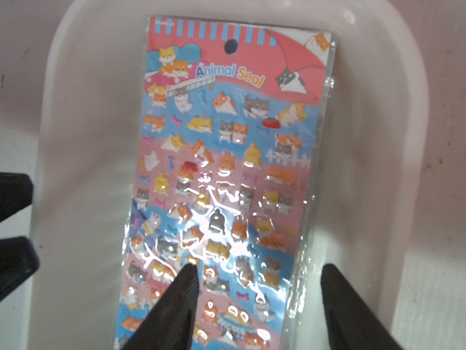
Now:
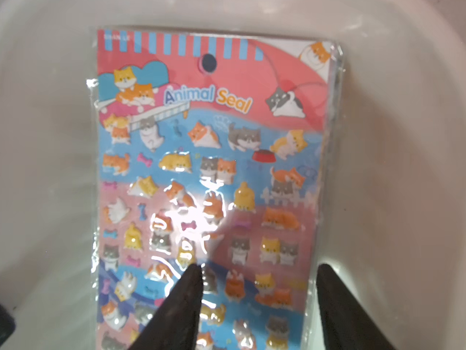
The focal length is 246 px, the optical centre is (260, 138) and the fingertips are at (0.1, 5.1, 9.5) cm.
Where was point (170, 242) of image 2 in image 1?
[190, 189]
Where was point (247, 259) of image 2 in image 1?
[251, 206]
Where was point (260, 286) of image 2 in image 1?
[260, 229]
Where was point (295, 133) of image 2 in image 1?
[297, 106]
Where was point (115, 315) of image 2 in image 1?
[141, 247]
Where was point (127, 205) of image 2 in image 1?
[159, 157]
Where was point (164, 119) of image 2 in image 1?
[194, 89]
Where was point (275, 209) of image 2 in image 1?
[276, 167]
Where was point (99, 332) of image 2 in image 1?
[126, 261]
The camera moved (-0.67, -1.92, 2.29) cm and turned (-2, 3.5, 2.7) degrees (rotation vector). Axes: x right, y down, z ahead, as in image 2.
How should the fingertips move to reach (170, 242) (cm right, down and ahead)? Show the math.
In image 1: (190, 189)
Lens distortion: small
With the camera's turn undone = (190, 189) rotated by (2, -3.5, -2.7) degrees = (176, 185)
Parallax in y = 185 − 242 = -57 px
Pixels from centre = 185 − 138 = 47 px
Depth = (focal length × move down − pixels from centre × move ahead) / parallax = (246 × (-1.92) − 47 × 2.29) / (-57) = (-472.32 − 107.63) / (-57) = -579.95 / (-57) = 10.2 cm
Right of the camera ≈ -3.7 cm
Down from the camera ≈ 4.0 cm
From the fingertips = (right, down, depth) − fingertips = (-3.7, 4.0, 10.2) − (0.1, 5.1, 9.5) = (-3.8, -1.1, 0.7) cm
Between the fingers? maybe
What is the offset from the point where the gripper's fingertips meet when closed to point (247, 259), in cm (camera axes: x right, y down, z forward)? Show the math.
In image 1: (251, 206)
Lens distortion: small
With the camera's turn undone = (251, 206) rotated by (2, -3.5, -2.7) degrees = (239, 198)
Parallax in y = 198 − 259 = -61 px
Pixels from centre = 198 − 138 = 60 px
Depth = (focal length × move down − pixels from centre × move ahead) / parallax = (246 × (-1.92) − 60 × 2.29) / (-61) = (-472.32 − 137.4) / (-61) = -609.72 / (-61) = 10.0 cm
Right of the camera ≈ -0.5 cm
Down from the camera ≈ 4.6 cm
From the fingertips = (right, down, depth) − fingertips = (-0.5, 4.6, 10.0) − (0.1, 5.1, 9.5) = (-0.6, -0.5, 0.5) cm
Between the fingers? maybe
